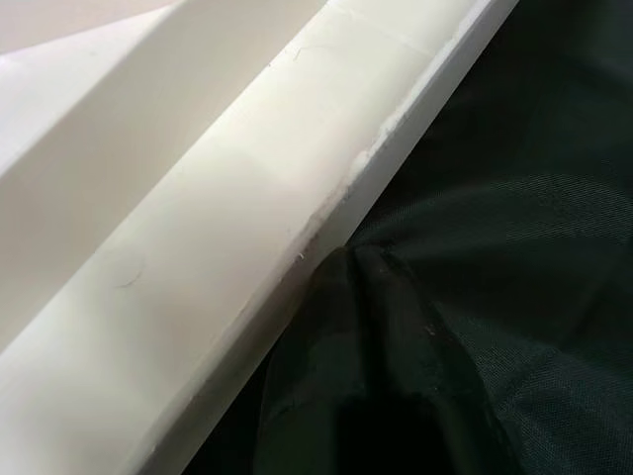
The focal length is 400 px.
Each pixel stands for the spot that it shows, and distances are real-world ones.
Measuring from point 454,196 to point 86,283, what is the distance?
118 mm

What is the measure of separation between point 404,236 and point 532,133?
5.5cm

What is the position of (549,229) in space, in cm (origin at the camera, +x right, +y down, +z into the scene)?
(6.2, -0.2, 11.0)

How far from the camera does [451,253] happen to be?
0.107 meters

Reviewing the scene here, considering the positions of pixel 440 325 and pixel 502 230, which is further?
pixel 502 230

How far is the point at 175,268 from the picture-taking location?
0.131m

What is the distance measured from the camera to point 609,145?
0.398 feet

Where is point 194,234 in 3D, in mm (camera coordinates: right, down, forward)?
(-43, -1, 136)

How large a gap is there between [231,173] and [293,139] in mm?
26

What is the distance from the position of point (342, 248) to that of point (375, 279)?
0.049ft

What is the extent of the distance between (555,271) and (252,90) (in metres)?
0.124

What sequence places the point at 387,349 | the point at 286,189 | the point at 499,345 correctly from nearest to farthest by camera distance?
1. the point at 387,349
2. the point at 499,345
3. the point at 286,189

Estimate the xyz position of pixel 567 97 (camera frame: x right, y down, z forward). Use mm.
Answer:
(79, -45, 129)

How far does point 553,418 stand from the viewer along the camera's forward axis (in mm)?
92

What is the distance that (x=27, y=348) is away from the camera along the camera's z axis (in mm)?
121

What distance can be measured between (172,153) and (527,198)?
0.393 feet

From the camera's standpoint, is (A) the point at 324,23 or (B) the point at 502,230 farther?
(A) the point at 324,23

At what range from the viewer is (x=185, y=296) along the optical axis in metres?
0.126

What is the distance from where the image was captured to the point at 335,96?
0.154 meters

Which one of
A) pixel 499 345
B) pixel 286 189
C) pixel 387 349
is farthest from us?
pixel 286 189

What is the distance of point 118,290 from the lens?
0.423ft

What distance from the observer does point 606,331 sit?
9.9 cm

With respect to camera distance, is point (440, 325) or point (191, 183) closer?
point (440, 325)
